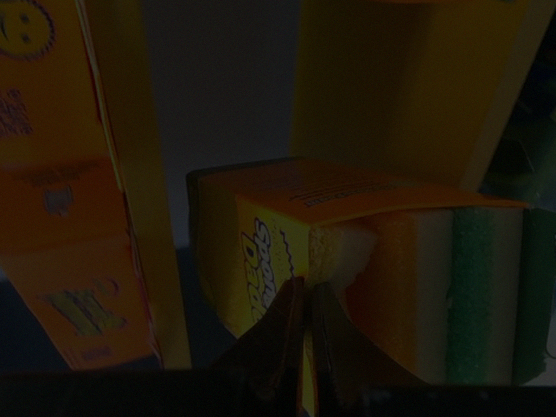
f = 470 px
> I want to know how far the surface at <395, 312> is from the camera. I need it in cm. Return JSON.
{"value_cm": 14.9}
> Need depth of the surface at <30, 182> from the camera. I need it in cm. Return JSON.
{"value_cm": 16.8}
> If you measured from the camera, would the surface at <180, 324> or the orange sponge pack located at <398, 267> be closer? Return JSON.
{"value": "orange sponge pack located at <398, 267>"}
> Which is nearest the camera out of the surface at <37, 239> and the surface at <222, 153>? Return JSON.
{"value": "surface at <37, 239>"}
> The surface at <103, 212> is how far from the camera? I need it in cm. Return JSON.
{"value_cm": 16.1}
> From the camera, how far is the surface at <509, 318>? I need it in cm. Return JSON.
{"value_cm": 16.1}
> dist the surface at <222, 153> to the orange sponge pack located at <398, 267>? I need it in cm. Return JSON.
{"value_cm": 29.8}
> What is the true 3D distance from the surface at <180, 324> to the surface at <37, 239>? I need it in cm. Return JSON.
{"value_cm": 6.7}
